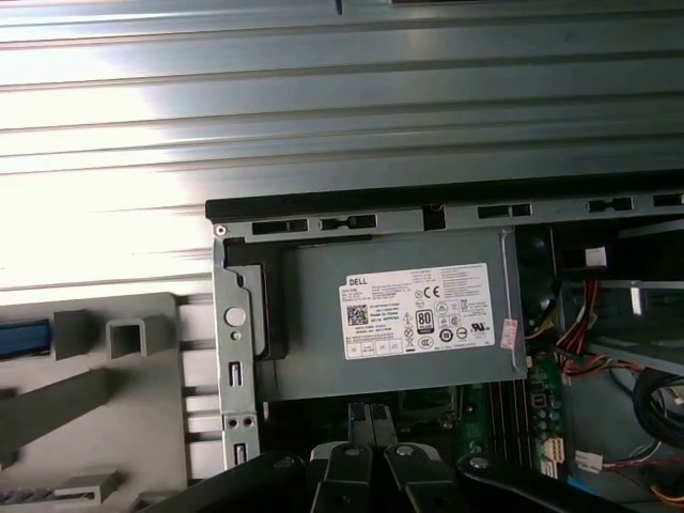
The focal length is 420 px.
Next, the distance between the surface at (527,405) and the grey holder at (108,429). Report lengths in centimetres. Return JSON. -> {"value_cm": 35.5}
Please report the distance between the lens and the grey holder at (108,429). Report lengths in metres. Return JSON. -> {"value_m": 0.357}
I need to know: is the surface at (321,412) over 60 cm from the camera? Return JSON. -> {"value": false}
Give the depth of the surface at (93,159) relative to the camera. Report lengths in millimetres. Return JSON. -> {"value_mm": 374}
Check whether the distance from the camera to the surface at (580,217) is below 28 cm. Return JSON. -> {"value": true}
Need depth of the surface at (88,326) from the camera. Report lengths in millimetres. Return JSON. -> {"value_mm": 360}
